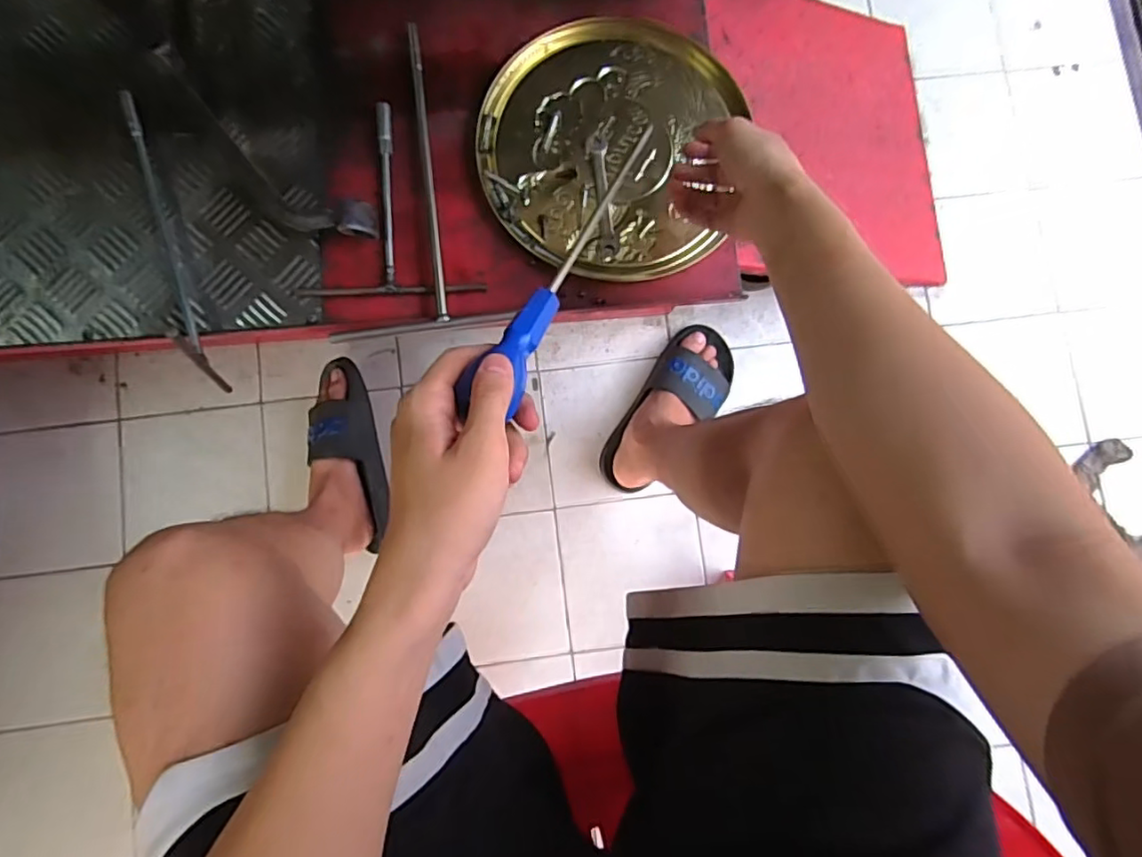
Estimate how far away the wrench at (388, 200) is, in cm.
56.9
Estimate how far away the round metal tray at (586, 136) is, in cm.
58.7
